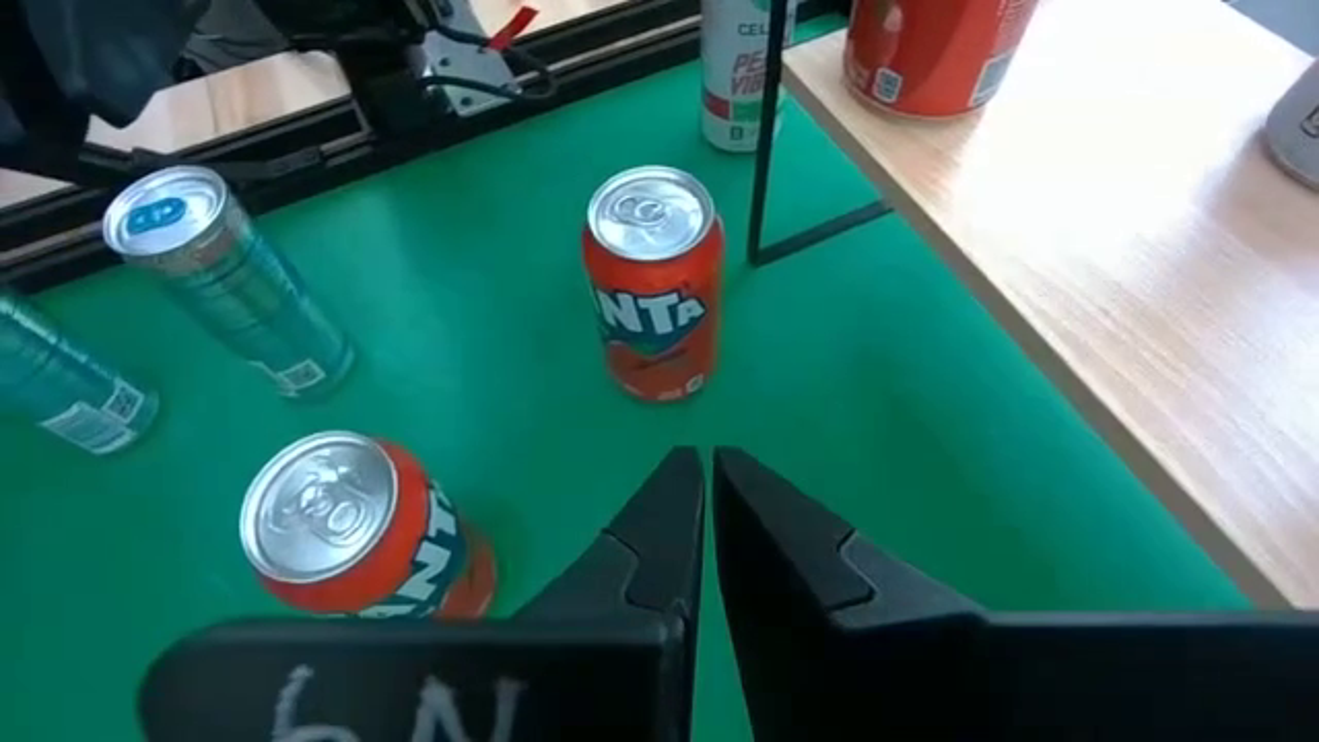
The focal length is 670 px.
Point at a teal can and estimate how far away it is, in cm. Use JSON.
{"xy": [62, 388], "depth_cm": 33.3}
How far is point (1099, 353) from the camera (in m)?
0.21
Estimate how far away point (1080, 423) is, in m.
0.36
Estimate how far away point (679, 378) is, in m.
0.35
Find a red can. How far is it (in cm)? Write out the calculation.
Position in the image: (928, 58)
Edges: (846, 58), (1010, 58)
Span in pixels = 1010 - 846 = 164 px
Physical span ~ 6.1 cm
Depth = focal length * physical span / span in pixels = 670 * 6.1 / 164 = 24.9 cm
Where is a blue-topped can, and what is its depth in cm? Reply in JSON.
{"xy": [176, 225], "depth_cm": 28.5}
